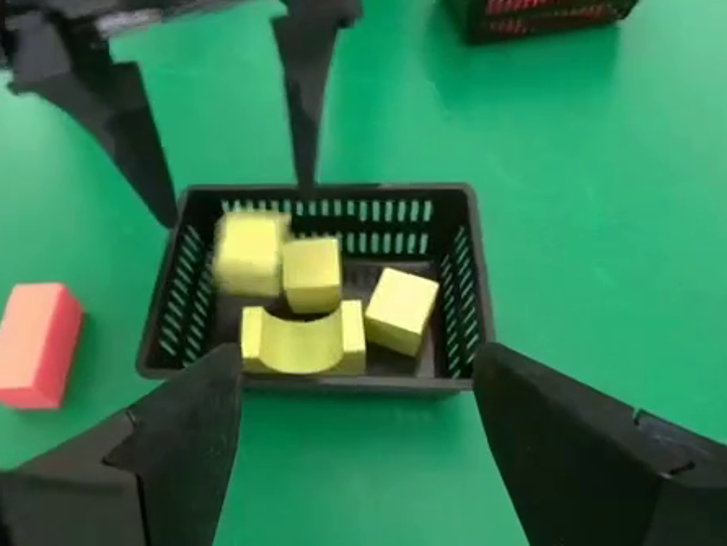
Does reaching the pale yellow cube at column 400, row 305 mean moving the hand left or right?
Right
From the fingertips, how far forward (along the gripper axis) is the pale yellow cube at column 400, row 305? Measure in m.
Approx. 0.138 m
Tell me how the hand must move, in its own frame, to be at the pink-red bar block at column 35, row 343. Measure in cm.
Left: 14.8 cm; down: 6.9 cm; forward: 13.9 cm
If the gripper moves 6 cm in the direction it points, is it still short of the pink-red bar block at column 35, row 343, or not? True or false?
True
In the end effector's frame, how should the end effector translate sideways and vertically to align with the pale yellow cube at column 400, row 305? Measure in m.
Right: 0.033 m; down: 0.048 m
